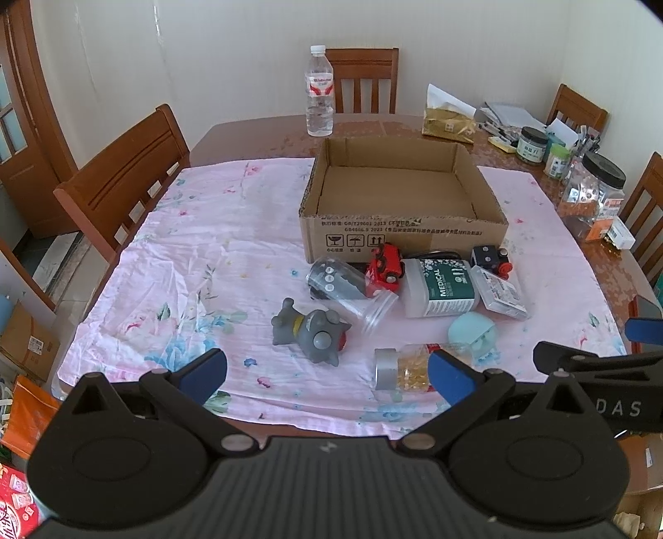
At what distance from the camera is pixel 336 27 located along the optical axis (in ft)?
3.31

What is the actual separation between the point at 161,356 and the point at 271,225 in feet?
0.79

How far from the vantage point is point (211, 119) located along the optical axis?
4.373 feet

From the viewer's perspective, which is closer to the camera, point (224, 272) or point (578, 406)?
point (578, 406)

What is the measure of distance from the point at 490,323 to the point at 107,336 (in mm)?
459

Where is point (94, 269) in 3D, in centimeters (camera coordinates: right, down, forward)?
(-147.1, -6.5, 153.8)

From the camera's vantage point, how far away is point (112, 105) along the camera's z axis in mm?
1180

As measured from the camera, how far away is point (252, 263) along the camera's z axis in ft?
1.30

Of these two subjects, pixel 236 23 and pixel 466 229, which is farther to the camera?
pixel 236 23

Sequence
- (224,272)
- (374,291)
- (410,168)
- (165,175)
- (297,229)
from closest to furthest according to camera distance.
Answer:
(374,291), (224,272), (297,229), (410,168), (165,175)

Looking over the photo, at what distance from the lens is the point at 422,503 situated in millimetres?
41

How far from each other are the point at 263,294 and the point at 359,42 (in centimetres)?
128.3

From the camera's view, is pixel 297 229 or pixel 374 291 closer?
pixel 374 291

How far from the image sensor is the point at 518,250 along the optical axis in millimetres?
392

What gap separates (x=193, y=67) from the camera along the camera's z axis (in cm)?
110.8

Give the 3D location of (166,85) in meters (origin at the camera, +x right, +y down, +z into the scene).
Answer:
(-0.805, -0.966, 1.159)

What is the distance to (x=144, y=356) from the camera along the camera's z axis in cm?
30.6

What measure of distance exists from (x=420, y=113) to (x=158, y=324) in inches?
57.56

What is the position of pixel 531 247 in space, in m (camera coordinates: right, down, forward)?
(0.311, -0.049, 0.397)

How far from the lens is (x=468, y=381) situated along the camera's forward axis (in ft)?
0.33

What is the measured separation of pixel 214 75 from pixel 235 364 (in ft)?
4.67

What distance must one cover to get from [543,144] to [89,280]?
220.3 centimetres

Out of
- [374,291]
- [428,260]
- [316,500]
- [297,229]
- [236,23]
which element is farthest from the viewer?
[236,23]
